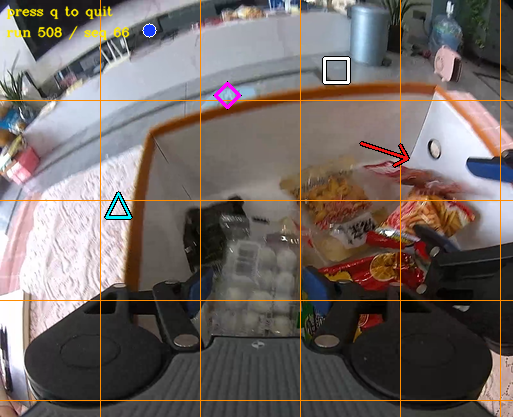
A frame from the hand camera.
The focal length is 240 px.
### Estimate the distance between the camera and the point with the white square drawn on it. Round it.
114 cm

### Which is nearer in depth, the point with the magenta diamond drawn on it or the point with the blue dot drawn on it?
The point with the magenta diamond drawn on it

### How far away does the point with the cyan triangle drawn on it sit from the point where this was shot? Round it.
28 cm

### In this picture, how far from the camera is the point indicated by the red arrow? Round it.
25 cm

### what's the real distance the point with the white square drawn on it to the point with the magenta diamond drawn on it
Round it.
73 cm

